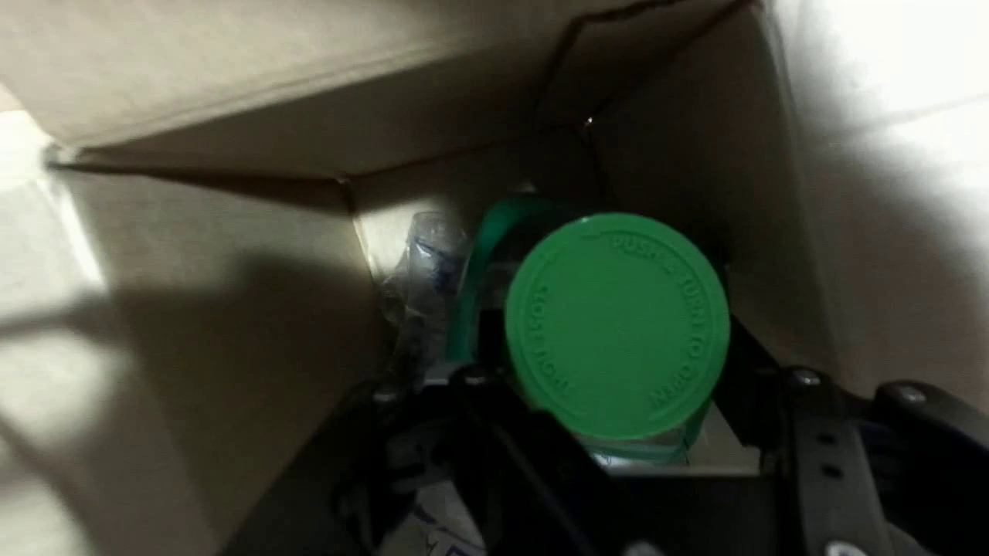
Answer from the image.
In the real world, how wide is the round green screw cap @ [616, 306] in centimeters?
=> 5.7 cm
